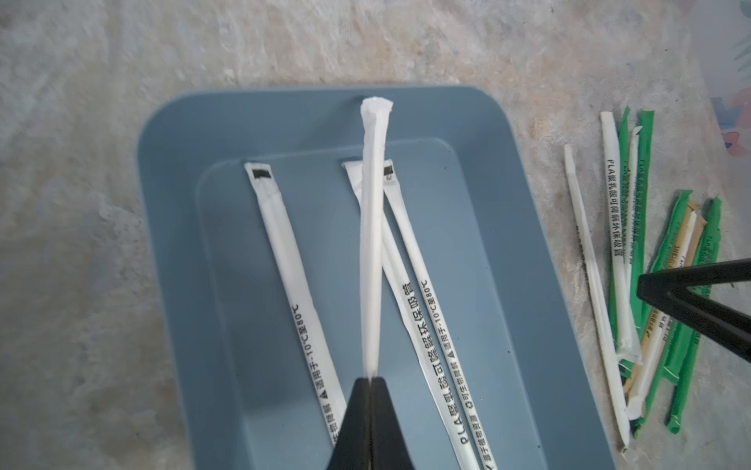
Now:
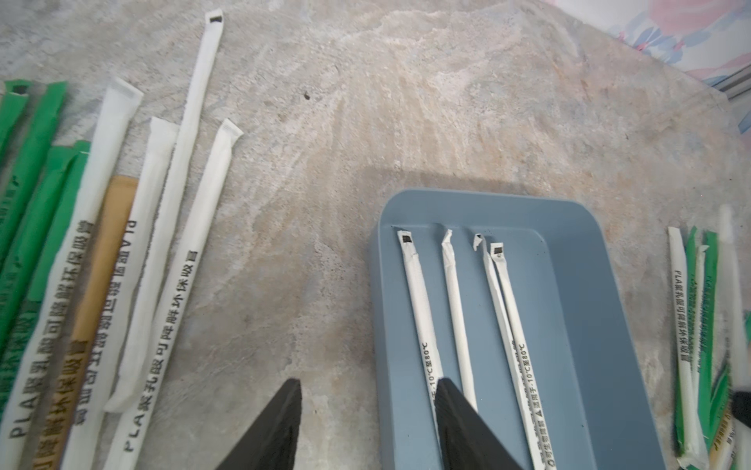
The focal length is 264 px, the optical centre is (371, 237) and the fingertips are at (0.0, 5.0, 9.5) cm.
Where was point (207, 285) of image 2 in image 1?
out of view
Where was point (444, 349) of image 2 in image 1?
[324, 308]
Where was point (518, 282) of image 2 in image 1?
[419, 207]
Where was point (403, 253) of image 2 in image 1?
[255, 193]
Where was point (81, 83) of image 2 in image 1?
out of view
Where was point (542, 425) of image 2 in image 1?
[455, 366]
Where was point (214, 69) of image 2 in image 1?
out of view
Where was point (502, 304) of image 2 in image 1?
[393, 237]
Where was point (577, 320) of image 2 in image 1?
[494, 237]
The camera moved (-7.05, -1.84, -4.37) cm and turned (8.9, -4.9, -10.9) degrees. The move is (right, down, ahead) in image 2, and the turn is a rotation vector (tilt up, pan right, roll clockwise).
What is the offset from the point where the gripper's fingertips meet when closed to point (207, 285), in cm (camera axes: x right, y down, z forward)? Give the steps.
In image 1: out of view, so can't triangulate
Depth ~ 14.8 cm
Right of the camera ~ -9.2 cm
Down from the camera ~ 2.5 cm
From the fingertips = (right, down, depth) - fingertips = (-9.2, 2.5, 14.8) - (0.0, 5.0, 9.5) = (-9.2, -2.5, 5.3) cm
Would closing now pinch that exact spot? no
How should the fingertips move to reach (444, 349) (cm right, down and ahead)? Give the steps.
In image 1: (324, 308)
Lens distortion: small
With the camera's turn undone = (324, 308) rotated by (-8.9, 4.9, 10.9) degrees = (328, 344)
Disparity in x = 328 - 444 = -116 px
Pixels from centre = 328 - 371 = -43 px
Depth = (focal length * move right - pixels from centre * move ahead) / disparity = (264 * (-7.05) - (-43) * (-4.37)) / (-116) = (-1861.2 - 187.91) / (-116) = -2049.11 / (-116) = 17.7 cm
Right of the camera ~ 4.9 cm
Down from the camera ~ 7.0 cm
From the fingertips = (right, down, depth) - fingertips = (4.9, 7.0, 17.7) - (0.0, 5.0, 9.5) = (4.9, 2.0, 8.2) cm
Would closing now pinch that exact spot? no
